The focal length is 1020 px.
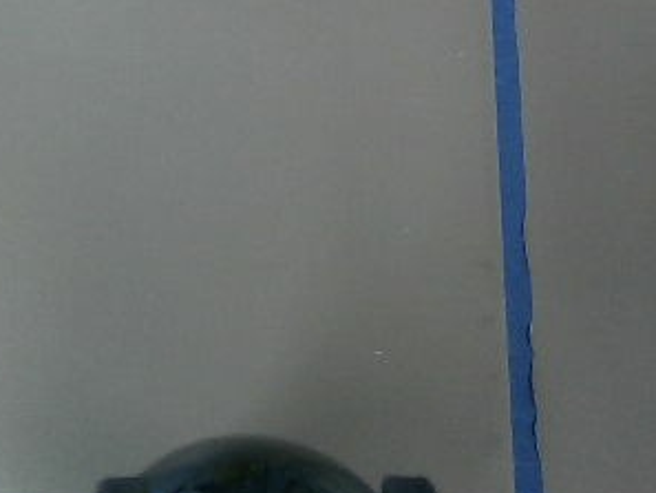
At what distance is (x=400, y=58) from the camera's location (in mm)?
406

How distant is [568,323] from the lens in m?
0.391

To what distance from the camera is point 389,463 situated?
1.219 feet

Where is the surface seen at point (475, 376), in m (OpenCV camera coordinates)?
(0.052, 0.046, 0.382)

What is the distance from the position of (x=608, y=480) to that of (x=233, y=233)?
0.517ft

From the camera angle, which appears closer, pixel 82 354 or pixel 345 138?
pixel 82 354

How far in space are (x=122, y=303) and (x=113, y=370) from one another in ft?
0.079

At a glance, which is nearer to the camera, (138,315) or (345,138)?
(138,315)

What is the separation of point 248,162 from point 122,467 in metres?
0.121

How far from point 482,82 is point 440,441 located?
138 mm

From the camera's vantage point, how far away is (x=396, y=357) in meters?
0.380

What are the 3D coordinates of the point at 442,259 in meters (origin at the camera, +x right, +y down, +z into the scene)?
(0.042, 0.005, 0.390)

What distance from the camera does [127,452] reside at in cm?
36.0

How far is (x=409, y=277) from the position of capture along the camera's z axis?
38.7cm

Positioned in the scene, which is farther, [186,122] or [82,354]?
[186,122]

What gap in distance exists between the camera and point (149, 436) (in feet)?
1.189

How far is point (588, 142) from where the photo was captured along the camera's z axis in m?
0.408

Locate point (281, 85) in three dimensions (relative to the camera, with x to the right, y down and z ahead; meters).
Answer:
(-0.018, -0.063, 0.397)

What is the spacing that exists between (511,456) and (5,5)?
25.5 cm

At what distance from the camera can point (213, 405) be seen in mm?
368

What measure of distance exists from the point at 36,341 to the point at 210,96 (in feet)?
0.376
